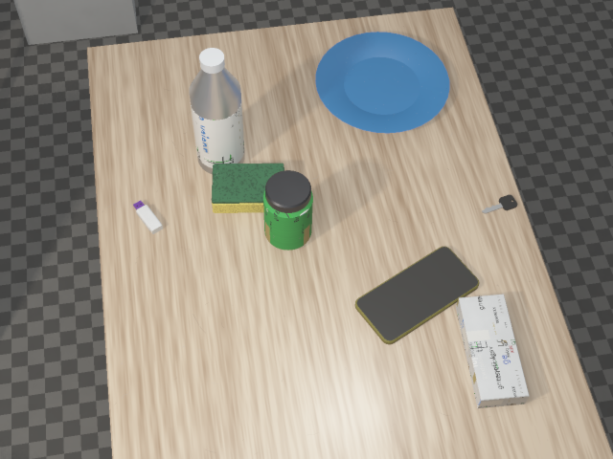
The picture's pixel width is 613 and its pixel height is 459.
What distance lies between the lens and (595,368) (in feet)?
6.742

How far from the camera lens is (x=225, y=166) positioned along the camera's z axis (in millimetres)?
1250

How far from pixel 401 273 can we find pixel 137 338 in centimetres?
33.9

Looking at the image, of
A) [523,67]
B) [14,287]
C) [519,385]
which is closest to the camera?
[519,385]

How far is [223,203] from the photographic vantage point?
1.224 meters

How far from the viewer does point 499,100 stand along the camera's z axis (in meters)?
2.466

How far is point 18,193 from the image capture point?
227.7cm

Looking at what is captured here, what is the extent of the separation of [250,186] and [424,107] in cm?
28.8

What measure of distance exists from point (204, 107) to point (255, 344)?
11.77 inches

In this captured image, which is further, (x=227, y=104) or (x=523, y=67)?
(x=523, y=67)

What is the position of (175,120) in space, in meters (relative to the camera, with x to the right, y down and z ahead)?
(-0.185, -0.155, 1.330)

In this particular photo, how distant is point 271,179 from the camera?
1152mm

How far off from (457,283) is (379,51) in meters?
0.405

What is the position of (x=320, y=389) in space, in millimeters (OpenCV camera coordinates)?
(16, 190, 1112)

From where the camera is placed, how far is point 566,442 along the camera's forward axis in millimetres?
1083

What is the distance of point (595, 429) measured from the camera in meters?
1.092

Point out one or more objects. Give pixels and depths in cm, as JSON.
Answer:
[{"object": "sponge", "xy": [240, 186], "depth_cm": 123.3}, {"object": "phone", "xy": [416, 295], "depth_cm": 117.5}]

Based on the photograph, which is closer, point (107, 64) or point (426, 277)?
point (426, 277)
